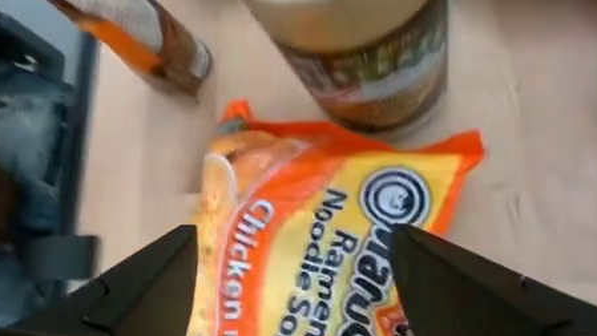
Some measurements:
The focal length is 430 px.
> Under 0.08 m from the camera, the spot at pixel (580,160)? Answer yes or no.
no
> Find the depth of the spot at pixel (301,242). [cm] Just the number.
15.3
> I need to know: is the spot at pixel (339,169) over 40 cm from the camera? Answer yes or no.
no
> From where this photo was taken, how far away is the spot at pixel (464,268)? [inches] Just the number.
3.2
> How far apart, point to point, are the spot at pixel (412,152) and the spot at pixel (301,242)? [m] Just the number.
0.053
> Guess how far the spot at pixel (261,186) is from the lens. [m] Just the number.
0.163
